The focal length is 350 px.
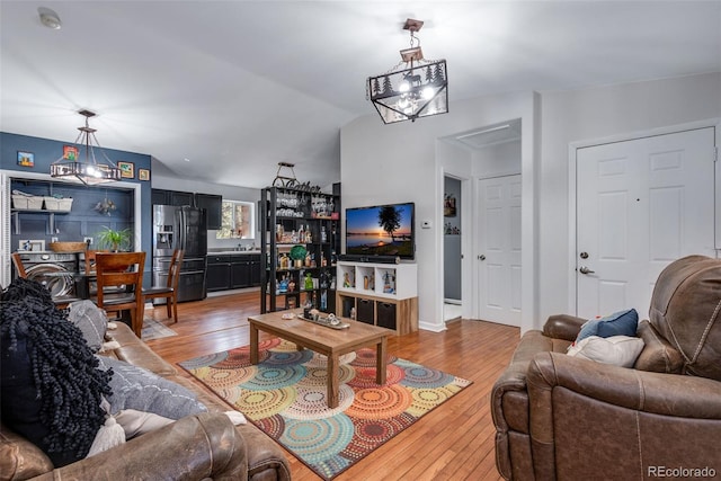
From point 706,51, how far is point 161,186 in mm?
7934

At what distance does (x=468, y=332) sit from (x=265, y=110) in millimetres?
3873

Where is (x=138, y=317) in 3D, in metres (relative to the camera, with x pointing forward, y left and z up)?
(3.72, 2.39, -0.82)

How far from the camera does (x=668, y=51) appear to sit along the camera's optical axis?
260cm

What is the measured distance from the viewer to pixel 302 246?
4746 millimetres

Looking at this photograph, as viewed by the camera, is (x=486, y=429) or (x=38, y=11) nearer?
(x=486, y=429)

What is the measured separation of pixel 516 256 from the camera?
450 centimetres

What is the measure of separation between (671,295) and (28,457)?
2.22 meters

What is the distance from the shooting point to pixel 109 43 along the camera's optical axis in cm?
310

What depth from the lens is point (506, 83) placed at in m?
3.48

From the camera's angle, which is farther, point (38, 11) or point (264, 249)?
point (264, 249)

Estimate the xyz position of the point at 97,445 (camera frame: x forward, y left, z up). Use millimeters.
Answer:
(897, 682, -532)

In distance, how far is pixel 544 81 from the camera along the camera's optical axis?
11.0 feet

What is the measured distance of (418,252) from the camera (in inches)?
172

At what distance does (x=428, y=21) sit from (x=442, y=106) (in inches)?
28.7

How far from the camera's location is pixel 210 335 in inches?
160

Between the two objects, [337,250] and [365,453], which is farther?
[337,250]

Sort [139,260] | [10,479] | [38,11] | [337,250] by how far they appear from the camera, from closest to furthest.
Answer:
[10,479] → [38,11] → [139,260] → [337,250]

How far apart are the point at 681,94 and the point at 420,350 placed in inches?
126

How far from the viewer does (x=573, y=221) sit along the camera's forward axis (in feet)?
11.2

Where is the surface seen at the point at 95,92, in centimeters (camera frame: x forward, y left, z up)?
(385, 295, 164)

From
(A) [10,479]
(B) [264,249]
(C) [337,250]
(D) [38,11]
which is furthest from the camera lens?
(C) [337,250]

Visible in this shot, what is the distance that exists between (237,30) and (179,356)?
9.70ft
